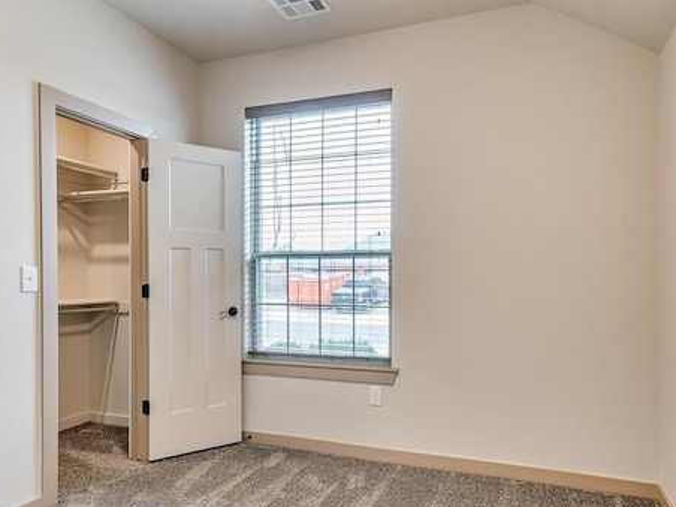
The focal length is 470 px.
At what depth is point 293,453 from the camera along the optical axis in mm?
3070

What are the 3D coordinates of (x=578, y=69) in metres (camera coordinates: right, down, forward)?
(1.34, -1.01, 2.68)

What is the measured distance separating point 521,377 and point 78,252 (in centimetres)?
348

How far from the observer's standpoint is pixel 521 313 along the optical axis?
270 cm

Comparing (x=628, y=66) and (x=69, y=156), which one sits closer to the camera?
(x=628, y=66)

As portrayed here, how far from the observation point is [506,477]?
2.64m

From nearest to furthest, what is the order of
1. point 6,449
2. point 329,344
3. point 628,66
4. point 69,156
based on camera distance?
point 6,449, point 628,66, point 329,344, point 69,156

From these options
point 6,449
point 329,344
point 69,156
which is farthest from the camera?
point 69,156

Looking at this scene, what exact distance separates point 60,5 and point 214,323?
1991 millimetres

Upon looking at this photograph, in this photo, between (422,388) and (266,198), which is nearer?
(422,388)

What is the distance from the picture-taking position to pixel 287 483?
102 inches

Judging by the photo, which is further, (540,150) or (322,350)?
(322,350)

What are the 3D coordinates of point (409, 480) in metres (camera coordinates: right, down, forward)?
(0.41, 1.32, 2.62)

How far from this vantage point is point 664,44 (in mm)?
2398

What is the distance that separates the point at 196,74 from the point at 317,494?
10.1 ft

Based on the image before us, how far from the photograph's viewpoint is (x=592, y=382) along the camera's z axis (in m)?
2.54

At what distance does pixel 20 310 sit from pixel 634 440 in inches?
127

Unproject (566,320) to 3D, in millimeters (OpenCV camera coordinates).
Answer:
(1288, 385, 2616)

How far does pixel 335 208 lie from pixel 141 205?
1259 mm

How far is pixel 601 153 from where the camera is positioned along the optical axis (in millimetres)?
2606

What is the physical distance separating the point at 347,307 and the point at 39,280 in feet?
5.81

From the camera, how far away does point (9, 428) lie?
7.23ft

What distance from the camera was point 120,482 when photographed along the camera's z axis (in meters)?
2.60
